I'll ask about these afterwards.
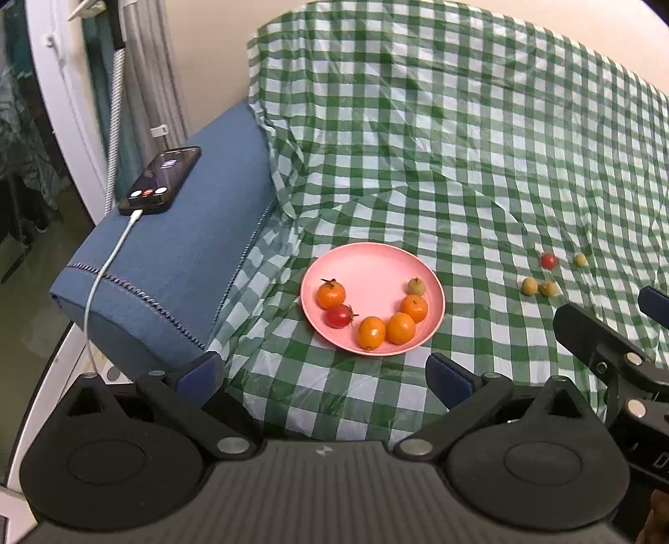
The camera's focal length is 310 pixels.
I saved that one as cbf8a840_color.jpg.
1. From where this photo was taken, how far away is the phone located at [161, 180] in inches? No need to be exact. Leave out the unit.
14
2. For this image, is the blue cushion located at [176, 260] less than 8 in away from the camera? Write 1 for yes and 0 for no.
0
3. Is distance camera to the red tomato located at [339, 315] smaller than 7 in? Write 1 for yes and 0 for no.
0
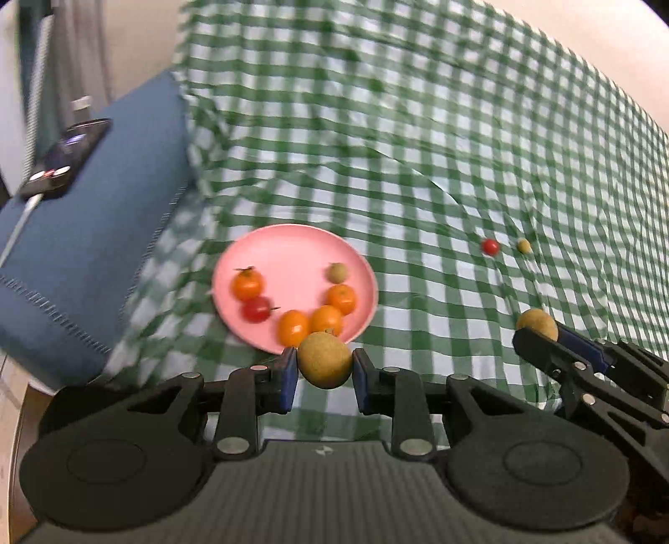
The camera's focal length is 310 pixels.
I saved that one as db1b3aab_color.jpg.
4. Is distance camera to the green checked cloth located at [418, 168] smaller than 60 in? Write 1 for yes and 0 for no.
1
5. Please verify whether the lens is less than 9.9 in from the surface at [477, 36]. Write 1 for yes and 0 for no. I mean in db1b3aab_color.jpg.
0
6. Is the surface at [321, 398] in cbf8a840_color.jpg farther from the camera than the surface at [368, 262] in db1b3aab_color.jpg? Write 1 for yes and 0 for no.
0
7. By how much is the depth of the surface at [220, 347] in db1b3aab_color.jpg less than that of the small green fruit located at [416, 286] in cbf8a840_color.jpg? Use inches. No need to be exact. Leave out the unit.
4
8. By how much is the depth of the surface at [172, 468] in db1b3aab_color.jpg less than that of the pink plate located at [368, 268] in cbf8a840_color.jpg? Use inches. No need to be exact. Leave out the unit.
17
